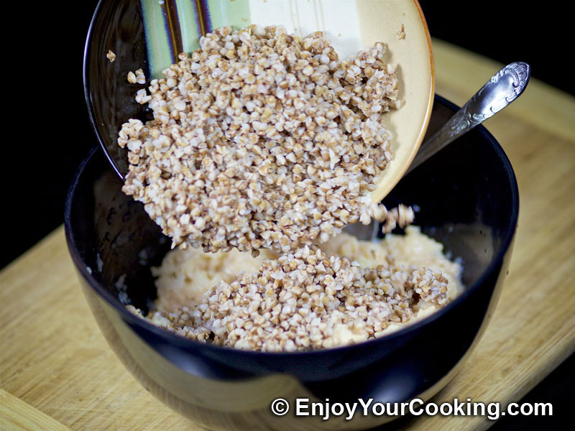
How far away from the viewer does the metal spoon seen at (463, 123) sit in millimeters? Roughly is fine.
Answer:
~472 mm
